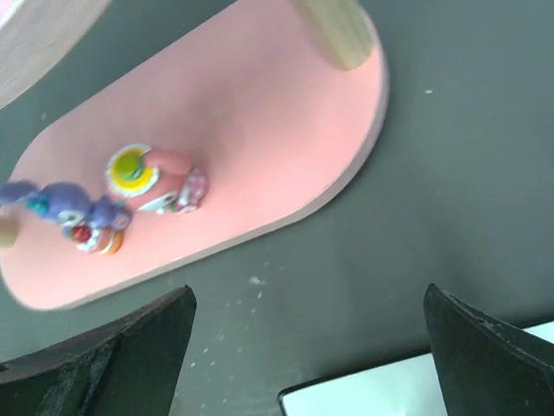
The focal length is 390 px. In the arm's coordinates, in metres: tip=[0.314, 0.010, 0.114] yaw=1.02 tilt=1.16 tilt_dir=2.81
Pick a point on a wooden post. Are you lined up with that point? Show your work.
Wooden post: at (337, 19)
Where the gripper would land, going straight down: (383, 310)
Gap right in the image ≈ 0.003 m
Gap up in the image ≈ 0.145 m
Image right, in the arm's axes = (cos(yaw), sin(yaw)) = (cos(1.02), sin(1.02)) = (0.523, 0.852)
Image up, in the arm's axes = (-sin(yaw), cos(yaw)) = (-0.852, 0.523)
Move = gap right × image right + gap up × image up = 0.003 × (0.523, 0.852) + 0.145 × (-0.852, 0.523) = (-0.122, 0.078) m
New position = tip + move = (0.314, 0.010) + (-0.122, 0.078) = (0.192, 0.088) m
Length of the move = √((-0.122)² + 0.078²) = 0.145 m
Lined up (within 0.02 m)? 0.145 ≥ 0.02, so no
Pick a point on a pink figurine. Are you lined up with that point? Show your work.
Pink figurine: at (157, 181)
Where the gripper would land, going straight down: (383, 310)
Gap right in the image ≈ -0.111 m
Gap up in the image ≈ 0.073 m
Image right, in the arm's axes = (cos(yaw), sin(yaw)) = (cos(1.02), sin(1.02)) = (0.523, 0.852)
Image up, in the arm's axes = (-sin(yaw), cos(yaw)) = (-0.852, 0.523)
Move = gap right × image right + gap up × image up = -0.111 × (0.523, 0.852) + 0.073 × (-0.852, 0.523) = (-0.120, -0.056) m
New position = tip + move = (0.314, 0.010) + (-0.120, -0.056) = (0.194, -0.046) m
Length of the move = √((-0.120)² + (-0.056)²) = 0.132 m
Lined up (within 0.02 m)? 0.132 ≥ 0.02, so no
